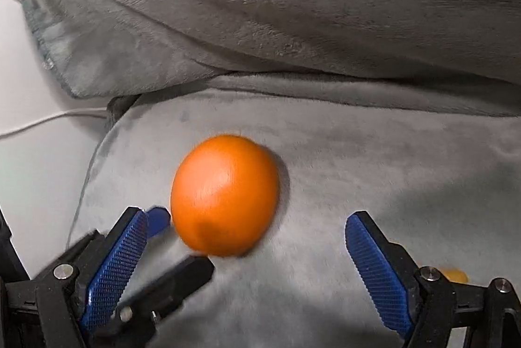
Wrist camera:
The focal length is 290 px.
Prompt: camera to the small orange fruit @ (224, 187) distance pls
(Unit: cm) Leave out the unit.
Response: 14.8

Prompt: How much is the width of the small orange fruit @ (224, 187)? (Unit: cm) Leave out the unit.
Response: 6.1

